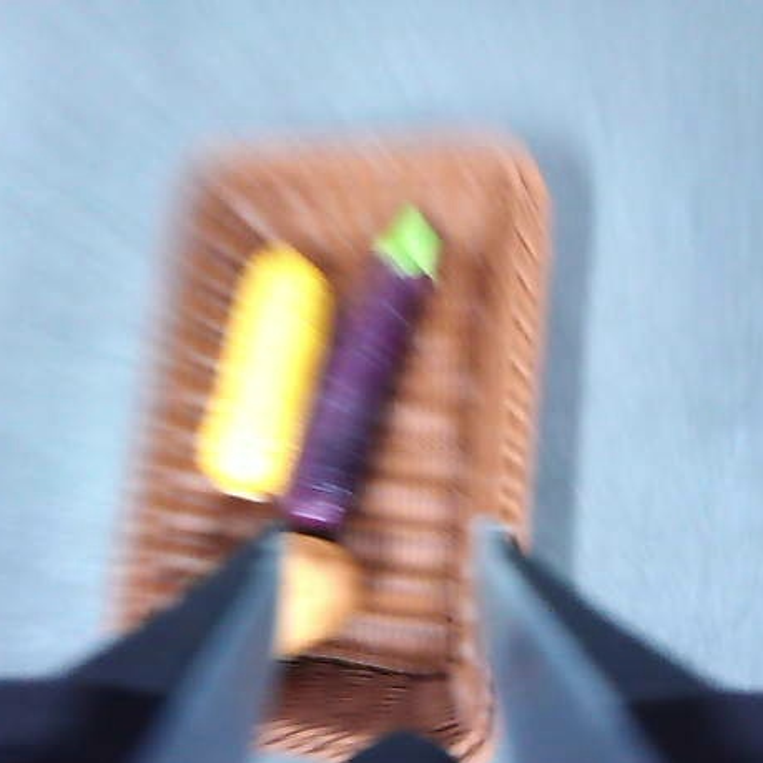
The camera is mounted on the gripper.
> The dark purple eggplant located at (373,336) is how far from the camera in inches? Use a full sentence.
Measured from the camera, the dark purple eggplant located at (373,336) is 15.3 in away.
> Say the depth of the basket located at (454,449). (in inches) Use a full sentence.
The distance from the camera to the basket located at (454,449) comes out to 16.0 in.
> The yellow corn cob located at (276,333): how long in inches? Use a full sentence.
The physical length of the yellow corn cob located at (276,333) comes to roughly 5.3 in.
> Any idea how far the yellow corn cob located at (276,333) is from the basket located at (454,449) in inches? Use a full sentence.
The estimated distance from the basket located at (454,449) to the yellow corn cob located at (276,333) is 4.5 in.
